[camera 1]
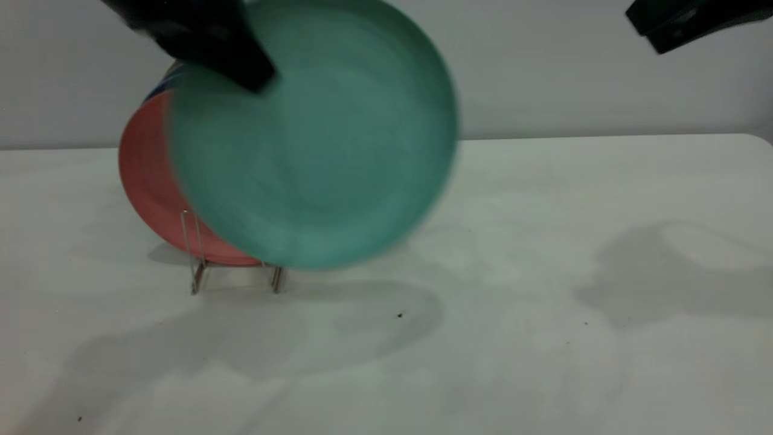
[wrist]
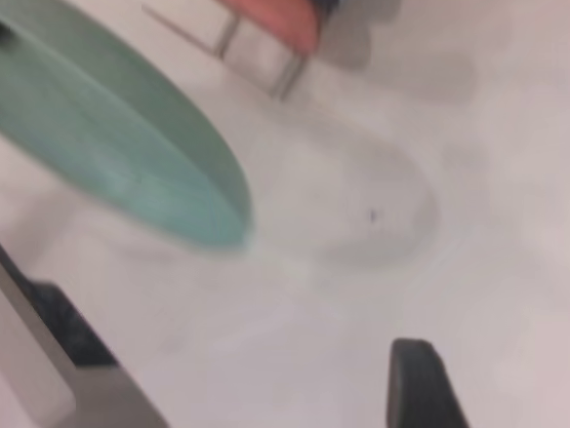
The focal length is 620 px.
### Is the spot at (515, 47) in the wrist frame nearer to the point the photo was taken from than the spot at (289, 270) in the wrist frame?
Yes

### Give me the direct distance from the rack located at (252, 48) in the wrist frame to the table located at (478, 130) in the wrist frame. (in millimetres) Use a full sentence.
The direct distance between the rack located at (252, 48) in the wrist frame and the table located at (478, 130) in the wrist frame works out to 213 millimeters.

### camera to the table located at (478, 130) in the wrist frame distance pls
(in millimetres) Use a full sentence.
Seen from the camera, the table located at (478, 130) in the wrist frame lies at a depth of 410 millimeters.

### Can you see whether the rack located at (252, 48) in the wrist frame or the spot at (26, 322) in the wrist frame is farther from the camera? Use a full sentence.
Given the rack located at (252, 48) in the wrist frame and the spot at (26, 322) in the wrist frame, the farther one from the lens is the spot at (26, 322) in the wrist frame.

